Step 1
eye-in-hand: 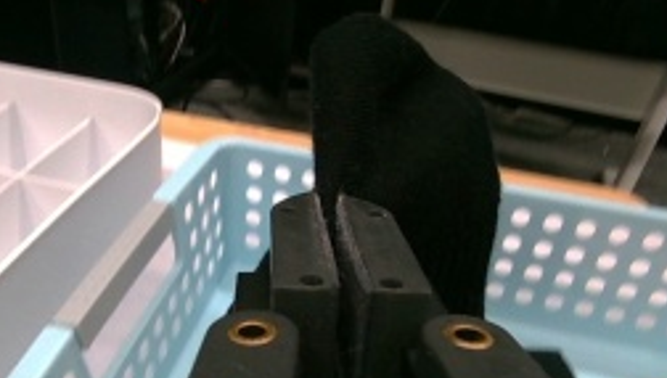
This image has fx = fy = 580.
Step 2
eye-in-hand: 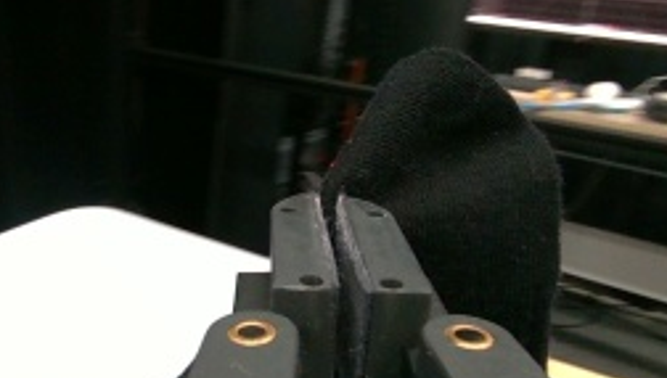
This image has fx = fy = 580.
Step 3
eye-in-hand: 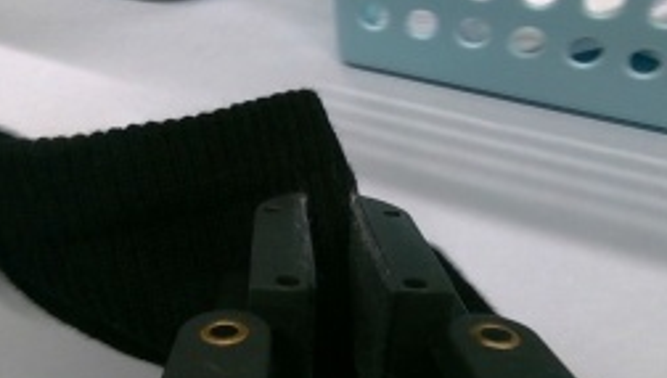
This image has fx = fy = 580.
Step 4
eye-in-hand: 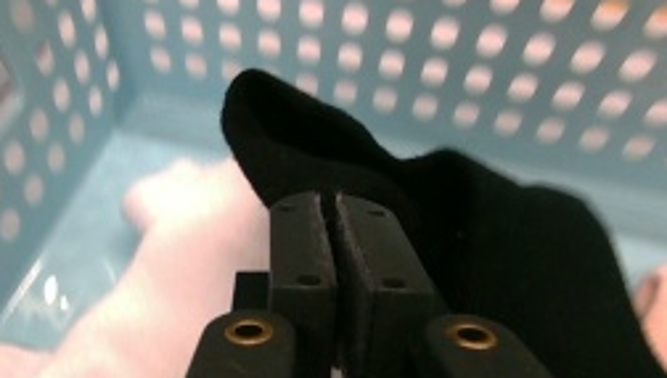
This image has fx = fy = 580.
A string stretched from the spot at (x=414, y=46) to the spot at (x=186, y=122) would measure 9.5 centimetres.
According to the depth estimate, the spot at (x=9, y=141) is 16.7 centimetres from the camera.
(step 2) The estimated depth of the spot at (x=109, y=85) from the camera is 150.6 centimetres.
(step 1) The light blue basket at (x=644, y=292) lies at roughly 29.3 centimetres from the camera.
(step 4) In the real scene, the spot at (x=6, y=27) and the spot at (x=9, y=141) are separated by 3.3 centimetres, point to point.
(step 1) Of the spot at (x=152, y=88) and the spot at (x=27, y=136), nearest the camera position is the spot at (x=27, y=136).
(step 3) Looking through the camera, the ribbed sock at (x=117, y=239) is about 12.7 centimetres away.
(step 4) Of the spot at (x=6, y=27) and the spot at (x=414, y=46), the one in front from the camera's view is the spot at (x=6, y=27).
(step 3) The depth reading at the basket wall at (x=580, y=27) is 15.8 centimetres.
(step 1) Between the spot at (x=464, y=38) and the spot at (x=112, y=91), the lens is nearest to the spot at (x=112, y=91).
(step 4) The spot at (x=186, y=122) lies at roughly 23.2 centimetres from the camera.
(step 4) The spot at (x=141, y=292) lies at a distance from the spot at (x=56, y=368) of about 3.1 centimetres.
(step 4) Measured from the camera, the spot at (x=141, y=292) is 16.3 centimetres away.
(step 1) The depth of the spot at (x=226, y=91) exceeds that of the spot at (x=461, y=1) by 27.7 centimetres.
